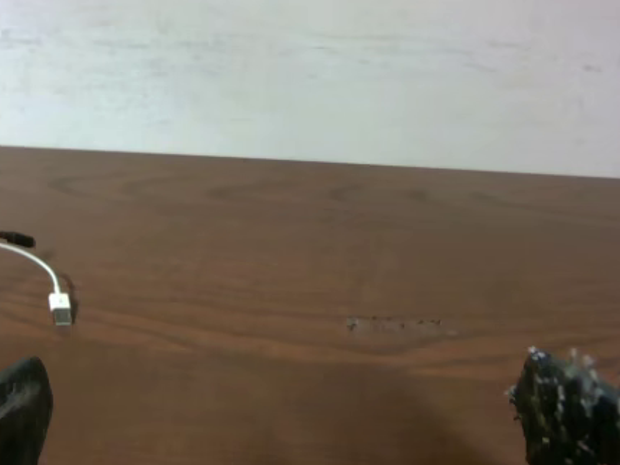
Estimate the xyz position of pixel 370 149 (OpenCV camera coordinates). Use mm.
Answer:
(76, -107, 607)

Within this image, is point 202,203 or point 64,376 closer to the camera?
point 64,376

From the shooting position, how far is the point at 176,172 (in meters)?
0.570

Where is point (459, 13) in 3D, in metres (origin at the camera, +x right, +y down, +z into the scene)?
(0.163, -0.240, 0.525)

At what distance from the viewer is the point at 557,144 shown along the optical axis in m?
0.595

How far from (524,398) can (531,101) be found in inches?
21.79

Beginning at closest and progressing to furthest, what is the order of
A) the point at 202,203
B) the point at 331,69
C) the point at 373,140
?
the point at 202,203
the point at 331,69
the point at 373,140

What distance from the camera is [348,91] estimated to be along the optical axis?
1.872 ft

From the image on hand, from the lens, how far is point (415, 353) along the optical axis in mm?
335

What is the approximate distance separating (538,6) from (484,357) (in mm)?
397

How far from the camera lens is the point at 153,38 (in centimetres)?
54.5

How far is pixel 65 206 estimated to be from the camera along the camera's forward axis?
0.487 m

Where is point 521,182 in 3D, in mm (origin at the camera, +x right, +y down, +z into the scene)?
(254, -61, 585)

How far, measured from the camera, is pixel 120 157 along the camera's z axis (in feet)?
1.977

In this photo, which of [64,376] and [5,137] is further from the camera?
[5,137]

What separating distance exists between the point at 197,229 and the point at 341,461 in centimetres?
27.1

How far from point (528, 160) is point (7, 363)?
59.7 centimetres

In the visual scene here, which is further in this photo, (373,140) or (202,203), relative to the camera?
(373,140)

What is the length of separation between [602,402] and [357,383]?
0.245 m

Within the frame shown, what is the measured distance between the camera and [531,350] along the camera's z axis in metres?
0.344

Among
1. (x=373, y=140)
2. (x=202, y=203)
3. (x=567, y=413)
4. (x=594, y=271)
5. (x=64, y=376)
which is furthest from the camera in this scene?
(x=373, y=140)

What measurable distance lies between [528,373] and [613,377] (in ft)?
0.950

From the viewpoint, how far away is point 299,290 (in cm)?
38.8
